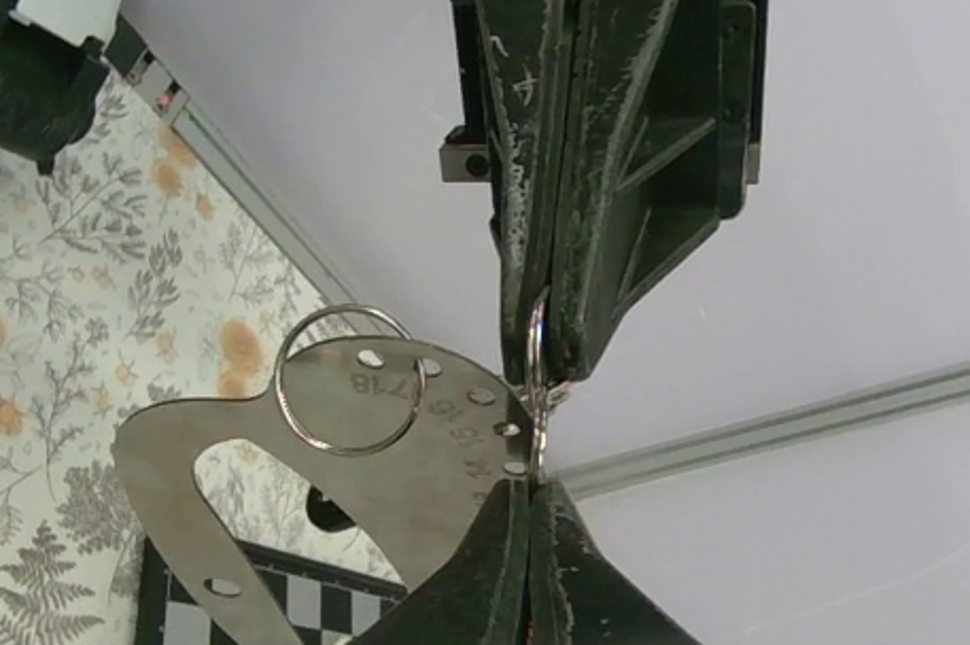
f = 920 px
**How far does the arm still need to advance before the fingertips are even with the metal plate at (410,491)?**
Estimated 0.6 cm.

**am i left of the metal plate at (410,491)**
No.

